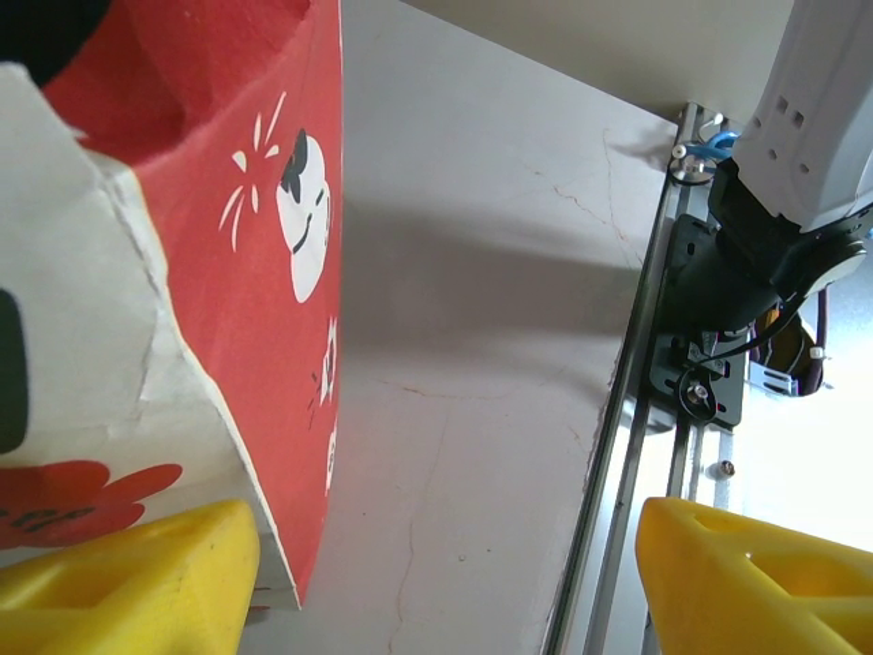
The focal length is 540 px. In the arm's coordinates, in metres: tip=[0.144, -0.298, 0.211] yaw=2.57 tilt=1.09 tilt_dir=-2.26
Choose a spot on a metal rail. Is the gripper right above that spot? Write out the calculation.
Metal rail: pixel (614, 452)
Spot straight below the gripper: (356, 645)
Gap right in the image ≈ 0.153 m
Gap up in the image ≈ 0.108 m
Image right, in the arm's axes = (cos(yaw), sin(yaw)) = (cos(2.57), sin(2.57)) = (-0.841, 0.541)
Image up, in the arm's axes = (-sin(yaw), cos(yaw)) = (-0.541, -0.841)
Move = gap right × image right + gap up × image up = 0.153 × (-0.841, 0.541) + 0.108 × (-0.541, -0.841) = (-0.187, -0.008) m
Target = tip + move = (0.144, -0.298) + (-0.187, -0.008) = (-0.043, -0.306) m
Distance to move = √((-0.187)² + (-0.008)²) = 0.187 m
Lined up (within 0.02 m)? 0.187 ≥ 0.02, so no
